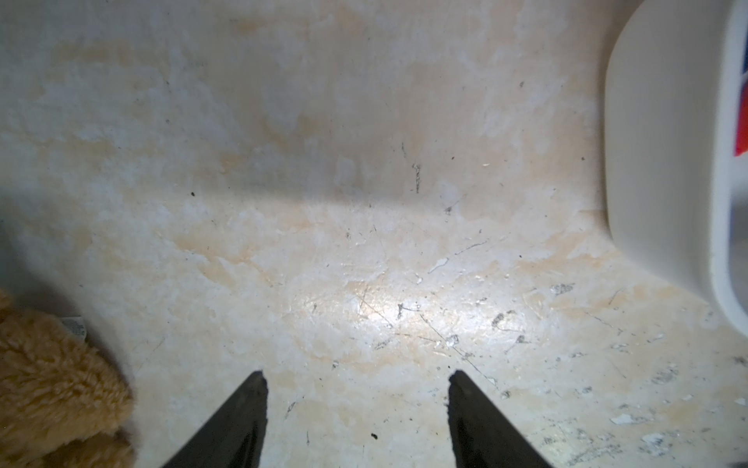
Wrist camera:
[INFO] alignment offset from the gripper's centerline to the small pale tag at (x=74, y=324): 0.224 m left, 0.059 m down
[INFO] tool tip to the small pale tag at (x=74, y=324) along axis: 0.086 m
